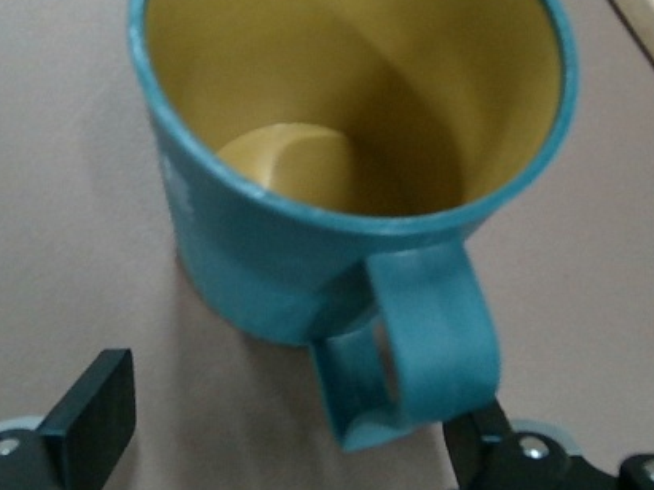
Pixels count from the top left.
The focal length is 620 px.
If depth is the z coordinate along the optical axis, pointing away from the lens, is the depth of the teal cup at pixel <355, 58> higher than that of the handle at pixel <433, 309>?
(A) yes
(B) no
Answer:
(A) yes
Were the two exactly the same model, which would appear tinier in this gripper's view, the teal cup at pixel <355, 58> or the handle at pixel <433, 309>?
(A) the handle
(B) the teal cup
Answer:
(B) the teal cup
Scanning the photo bottom row first and moving up, which gets encountered later, the teal cup at pixel <355, 58> or the handle at pixel <433, 309>?
(A) the handle
(B) the teal cup
Answer:
(B) the teal cup
